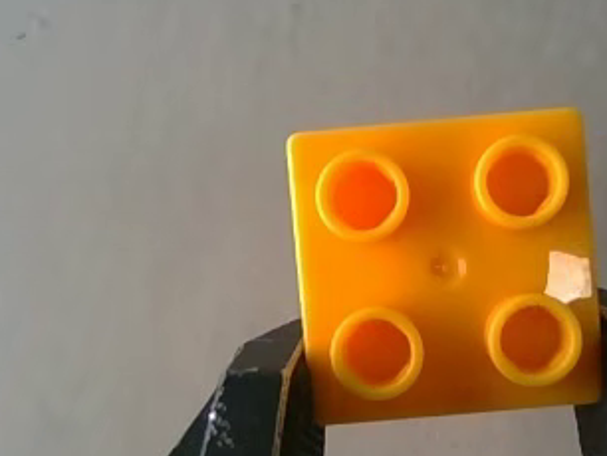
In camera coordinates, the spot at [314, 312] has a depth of 8.7 cm.
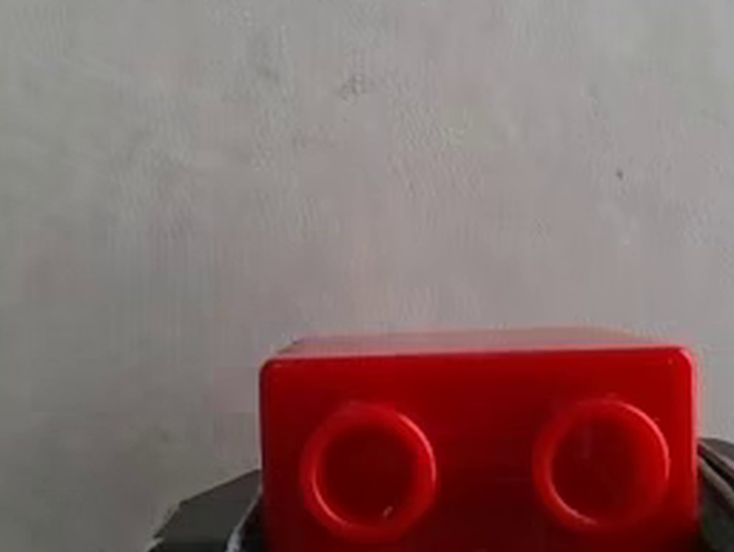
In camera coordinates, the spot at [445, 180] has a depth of 12.0 cm.
